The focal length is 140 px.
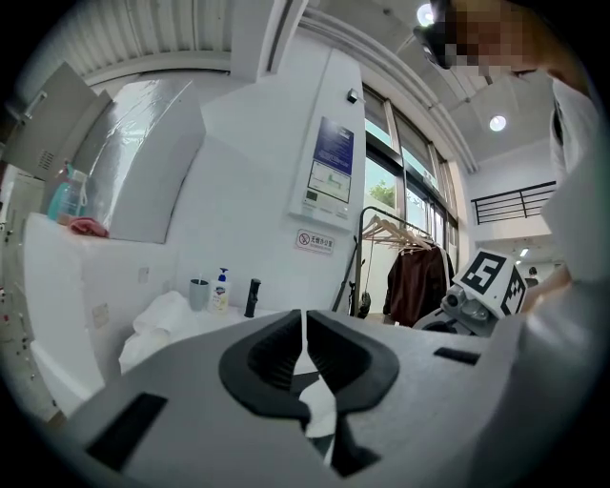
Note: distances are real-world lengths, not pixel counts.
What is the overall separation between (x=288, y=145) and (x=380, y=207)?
1.290m

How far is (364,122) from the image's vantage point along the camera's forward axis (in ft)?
3.732

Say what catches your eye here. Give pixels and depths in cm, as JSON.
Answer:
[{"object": "faucet", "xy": [253, 296], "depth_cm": 59.9}, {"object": "soap bottle", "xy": [220, 288], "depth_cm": 54.5}, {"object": "clothes rack", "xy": [360, 230], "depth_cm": 91.0}]

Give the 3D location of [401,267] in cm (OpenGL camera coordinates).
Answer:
(97.5, -26.7, -124.7)

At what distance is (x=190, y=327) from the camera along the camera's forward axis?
310 mm

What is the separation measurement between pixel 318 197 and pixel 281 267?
0.468 m

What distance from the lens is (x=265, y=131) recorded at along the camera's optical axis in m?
0.795

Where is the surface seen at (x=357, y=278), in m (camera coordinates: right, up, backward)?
(0.328, -0.230, -0.813)

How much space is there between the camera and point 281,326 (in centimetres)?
7.7

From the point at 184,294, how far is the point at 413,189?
298.5 cm

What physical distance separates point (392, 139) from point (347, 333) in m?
3.003

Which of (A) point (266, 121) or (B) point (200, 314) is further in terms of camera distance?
(A) point (266, 121)

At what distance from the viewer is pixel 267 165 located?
0.789m

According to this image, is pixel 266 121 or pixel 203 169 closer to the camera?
pixel 203 169

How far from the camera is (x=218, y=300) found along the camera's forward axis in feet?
1.759

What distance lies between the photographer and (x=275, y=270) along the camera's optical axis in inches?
30.28

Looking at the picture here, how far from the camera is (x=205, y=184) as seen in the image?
2.147 ft

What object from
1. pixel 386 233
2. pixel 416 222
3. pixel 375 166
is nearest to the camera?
pixel 386 233
